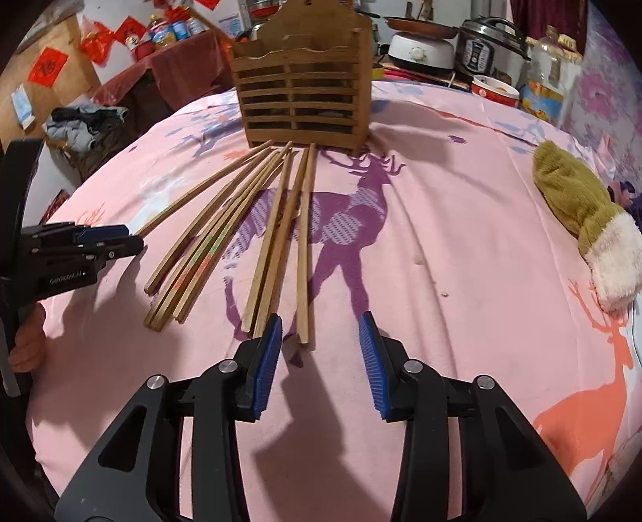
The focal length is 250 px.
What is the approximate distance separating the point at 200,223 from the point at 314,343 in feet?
0.468

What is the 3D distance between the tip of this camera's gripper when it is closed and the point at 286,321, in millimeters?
22

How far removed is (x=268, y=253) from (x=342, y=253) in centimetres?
5.0

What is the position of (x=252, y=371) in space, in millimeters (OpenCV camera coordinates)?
(-23, 38, 73)

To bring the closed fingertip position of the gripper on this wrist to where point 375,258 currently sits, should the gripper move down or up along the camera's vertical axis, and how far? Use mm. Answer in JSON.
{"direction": "up", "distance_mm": 35}

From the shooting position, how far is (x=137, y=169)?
0.295 meters

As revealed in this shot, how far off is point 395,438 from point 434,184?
0.198 meters

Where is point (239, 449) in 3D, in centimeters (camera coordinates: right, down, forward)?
(-4.1, 9.7, 9.2)

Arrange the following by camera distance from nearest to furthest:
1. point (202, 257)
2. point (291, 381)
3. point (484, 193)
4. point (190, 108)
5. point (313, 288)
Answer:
point (291, 381) < point (313, 288) < point (202, 257) < point (484, 193) < point (190, 108)

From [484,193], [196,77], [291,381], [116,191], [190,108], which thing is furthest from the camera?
[196,77]

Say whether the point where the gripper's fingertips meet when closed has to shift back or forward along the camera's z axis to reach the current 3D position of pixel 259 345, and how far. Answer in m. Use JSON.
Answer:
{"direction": "back", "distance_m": 0.042}

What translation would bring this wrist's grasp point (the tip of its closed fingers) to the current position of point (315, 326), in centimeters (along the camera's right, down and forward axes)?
(-0.4, 0.2, 0.4)

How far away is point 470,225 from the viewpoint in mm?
168

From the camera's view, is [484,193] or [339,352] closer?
[339,352]

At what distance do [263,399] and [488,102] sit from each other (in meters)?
0.585

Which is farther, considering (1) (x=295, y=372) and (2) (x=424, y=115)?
(2) (x=424, y=115)

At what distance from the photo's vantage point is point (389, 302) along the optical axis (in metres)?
0.137

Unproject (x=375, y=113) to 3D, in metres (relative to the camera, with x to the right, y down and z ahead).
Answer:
(0.080, -0.210, 0.313)

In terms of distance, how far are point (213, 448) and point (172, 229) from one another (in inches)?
7.92

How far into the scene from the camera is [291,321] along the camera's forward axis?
0.137 m

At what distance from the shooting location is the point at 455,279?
0.464 ft

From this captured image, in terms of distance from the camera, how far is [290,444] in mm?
94

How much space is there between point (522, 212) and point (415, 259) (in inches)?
5.44

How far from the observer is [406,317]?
0.427ft

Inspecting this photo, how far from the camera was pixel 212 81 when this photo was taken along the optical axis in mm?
1496

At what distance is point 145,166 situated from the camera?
29.3cm

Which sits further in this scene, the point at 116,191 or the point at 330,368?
the point at 116,191
